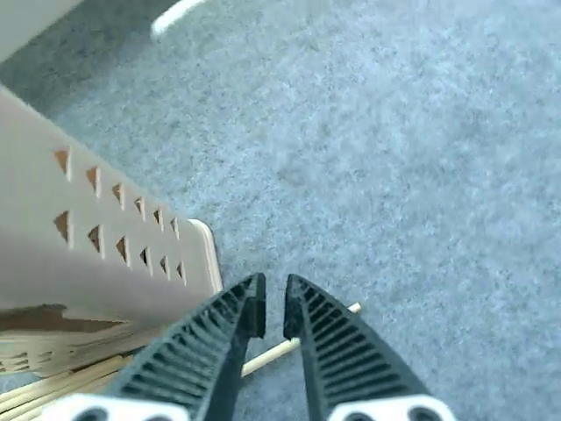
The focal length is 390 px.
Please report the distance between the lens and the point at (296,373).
0.220 metres
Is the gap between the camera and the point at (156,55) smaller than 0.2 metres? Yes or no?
no
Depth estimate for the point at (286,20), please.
0.317 metres
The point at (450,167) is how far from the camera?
0.239 metres
